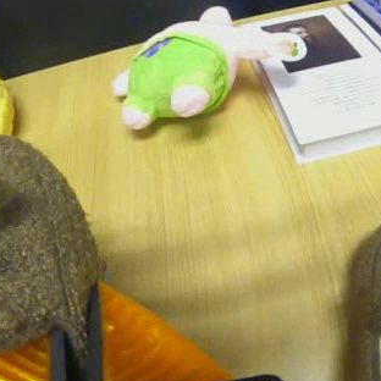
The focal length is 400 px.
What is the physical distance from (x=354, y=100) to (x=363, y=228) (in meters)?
0.161

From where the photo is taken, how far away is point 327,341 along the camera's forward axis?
1.009ft

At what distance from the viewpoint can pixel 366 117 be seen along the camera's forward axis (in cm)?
39.9

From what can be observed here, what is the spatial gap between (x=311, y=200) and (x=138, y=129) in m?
0.242

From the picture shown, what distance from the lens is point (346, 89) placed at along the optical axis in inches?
16.91

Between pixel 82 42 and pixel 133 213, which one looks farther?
pixel 82 42

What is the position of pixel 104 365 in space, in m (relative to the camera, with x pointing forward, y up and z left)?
(0.096, -0.054, 0.019)

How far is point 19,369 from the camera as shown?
9.0cm

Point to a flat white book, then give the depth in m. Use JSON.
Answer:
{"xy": [342, 87], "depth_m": 0.433}

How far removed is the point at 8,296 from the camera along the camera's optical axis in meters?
0.106

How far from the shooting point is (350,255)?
0.354m

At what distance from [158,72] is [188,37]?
56mm

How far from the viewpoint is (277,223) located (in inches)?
15.36

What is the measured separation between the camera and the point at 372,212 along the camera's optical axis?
37.5cm

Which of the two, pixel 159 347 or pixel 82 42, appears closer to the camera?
pixel 159 347

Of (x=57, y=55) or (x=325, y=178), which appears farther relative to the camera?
(x=57, y=55)

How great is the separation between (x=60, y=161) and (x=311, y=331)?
374 millimetres

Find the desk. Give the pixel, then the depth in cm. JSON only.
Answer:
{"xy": [263, 215], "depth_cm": 39.9}

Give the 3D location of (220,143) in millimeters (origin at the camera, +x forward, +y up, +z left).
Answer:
(465, 61, -36)
